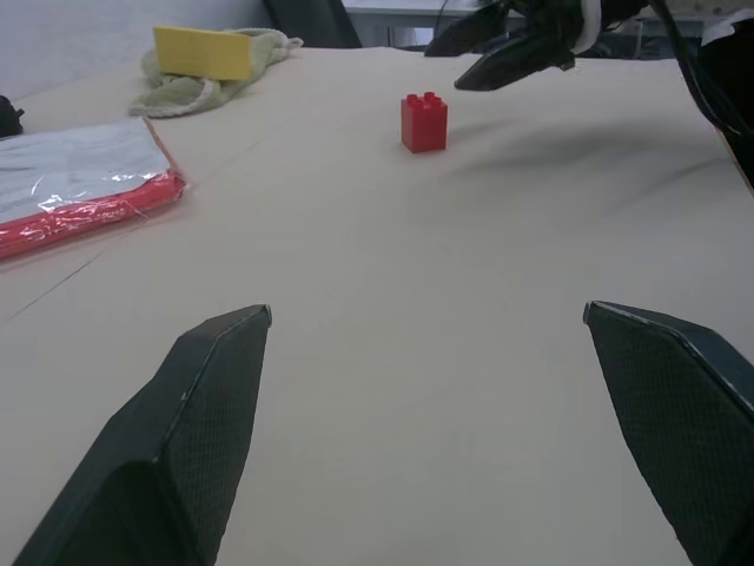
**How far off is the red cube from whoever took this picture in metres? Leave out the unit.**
0.385

